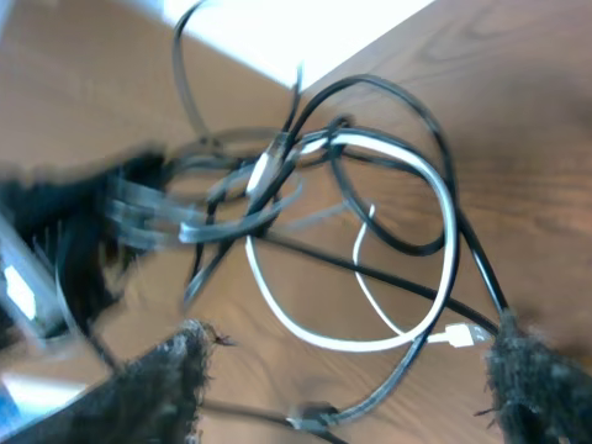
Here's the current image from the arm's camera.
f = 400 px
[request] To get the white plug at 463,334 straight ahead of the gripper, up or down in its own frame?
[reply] It's down in the gripper's frame.
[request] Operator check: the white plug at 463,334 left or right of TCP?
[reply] Right, that's it.
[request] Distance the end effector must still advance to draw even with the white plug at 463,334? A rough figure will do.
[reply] I'd say 19 centimeters.
